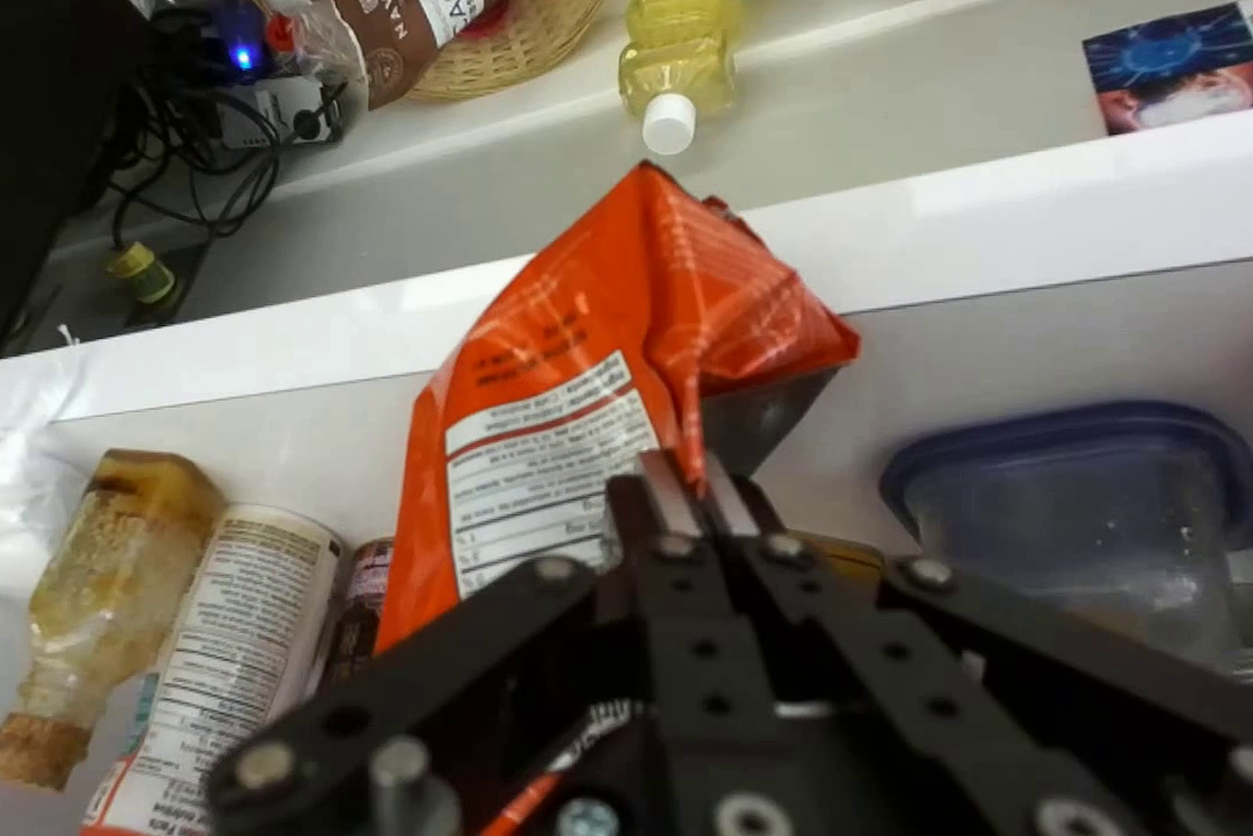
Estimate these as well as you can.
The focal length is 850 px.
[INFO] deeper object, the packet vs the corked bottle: the corked bottle
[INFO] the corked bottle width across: 4.9 cm
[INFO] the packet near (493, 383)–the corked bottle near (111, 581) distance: 20.0 cm
